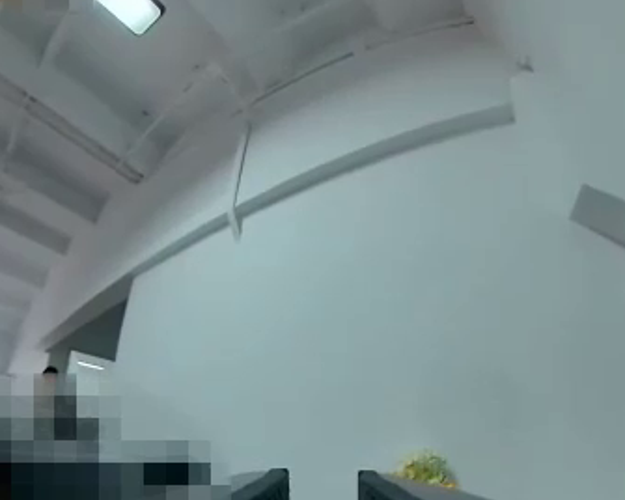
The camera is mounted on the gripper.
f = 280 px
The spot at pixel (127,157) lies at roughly two hundred thirty-four centimetres from the camera.
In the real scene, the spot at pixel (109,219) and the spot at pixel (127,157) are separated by eighty-six centimetres, point to point.
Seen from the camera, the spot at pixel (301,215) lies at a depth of one hundred sixteen centimetres.
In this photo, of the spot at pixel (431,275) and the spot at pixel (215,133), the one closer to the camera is the spot at pixel (431,275).
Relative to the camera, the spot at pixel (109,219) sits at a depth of two hundred seventy-nine centimetres.
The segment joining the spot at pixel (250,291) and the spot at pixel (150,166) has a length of two hundred seventeen centimetres.
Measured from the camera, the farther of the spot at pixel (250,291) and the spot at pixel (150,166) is the spot at pixel (150,166).
